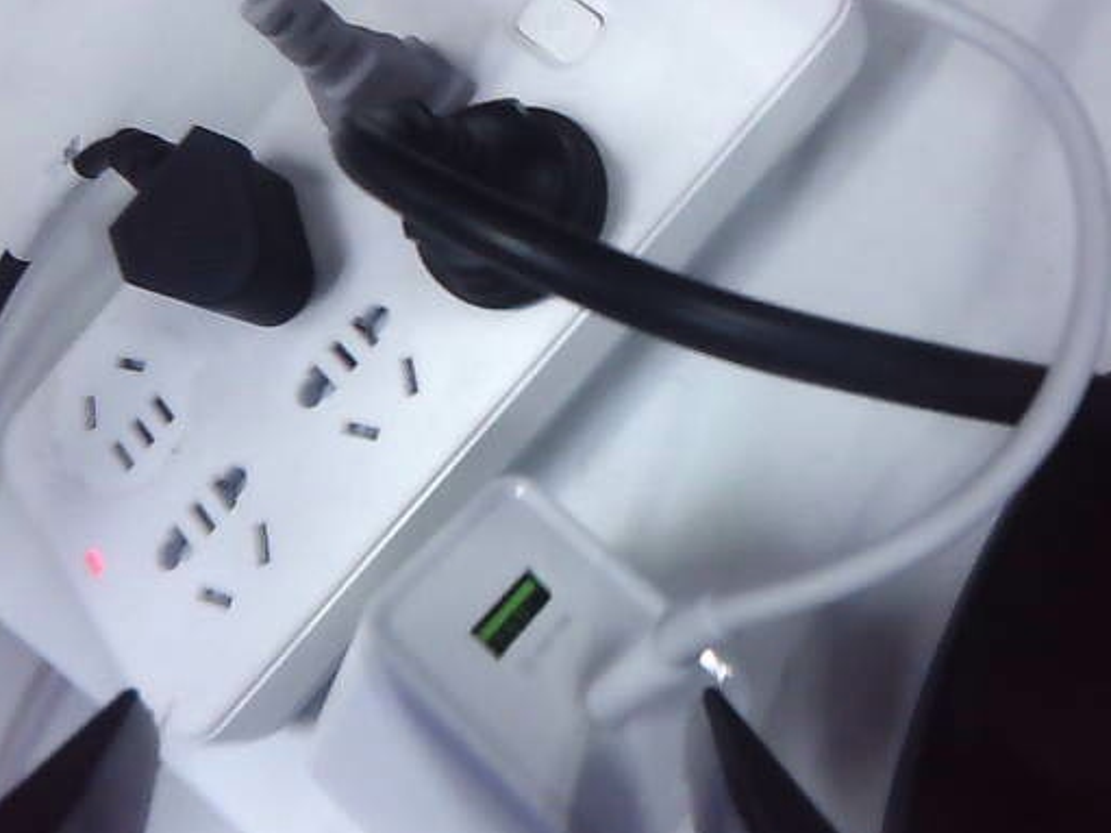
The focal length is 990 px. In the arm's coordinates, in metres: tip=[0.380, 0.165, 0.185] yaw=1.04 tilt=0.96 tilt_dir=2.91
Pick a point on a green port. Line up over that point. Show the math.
Green port: at (509, 618)
Going straight down, the gripper lands at: (536, 705)
Gap right in the picture ≈ -0.004 m
Gap up in the picture ≈ 0.010 m
Picture right, in the arm's axes = (cos(yaw), sin(yaw)) = (cos(1.04), sin(1.04)) = (0.506, 0.862)
Picture up, in the arm's axes = (-sin(yaw), cos(yaw)) = (-0.862, 0.506)
Move = gap right × picture right + gap up × picture up = -0.004 × (0.506, 0.862) + 0.010 × (-0.862, 0.506) = (-0.011, 0.002) m
Goal = tip + move = (0.380, 0.165) + (-0.011, 0.002) = (0.369, 0.167) m
Length of the move = √((-0.011)² + 0.002²) = 0.011 m
Lined up to begin with (within 0.02 m)? 0.011 < 0.02, so yes
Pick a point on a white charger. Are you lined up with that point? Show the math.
White charger: at (455, 734)
Going straight down, the gripper lands at: (536, 705)
Gap right in the picture ≈ -0.007 m
Gap up in the picture ≈ -0.003 m
Picture right, in the arm's axes = (cos(yaw), sin(yaw)) = (cos(1.04), sin(1.04)) = (0.506, 0.862)
Picture up, in the arm's axes = (-sin(yaw), cos(yaw)) = (-0.862, 0.506)
Move = gap right × picture right + gap up × picture up = -0.007 × (0.506, 0.862) + (-0.003) × (-0.862, 0.506) = (-0.001, -0.008) m
Goal = tip + move = (0.380, 0.165) + (-0.001, -0.008) = (0.379, 0.157) m
Length of the move = √((-0.001)² + (-0.008)²) = 0.008 m
Lined up (within 0.02 m)? 0.008 < 0.02, so yes
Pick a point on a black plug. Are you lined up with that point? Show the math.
Black plug: at (209, 233)
Going straight down, the gripper lands at: (536, 705)
Gap right in the picture ≈ -0.074 m
Gap up in the picture ≈ 0.083 m
Picture right, in the arm's axes = (cos(yaw), sin(yaw)) = (cos(1.04), sin(1.04)) = (0.506, 0.862)
Picture up, in the arm's axes = (-sin(yaw), cos(yaw)) = (-0.862, 0.506)
Move = gap right × picture right + gap up × picture up = -0.074 × (0.506, 0.862) + 0.083 × (-0.862, 0.506) = (-0.109, -0.022) m
Goal = tip + move = (0.380, 0.165) + (-0.109, -0.022) = (0.271, 0.143) m
Length of the move = √((-0.109)² + (-0.022)²) = 0.111 m
Lined up (within 0.02 m)? 0.111 ≥ 0.02, so no
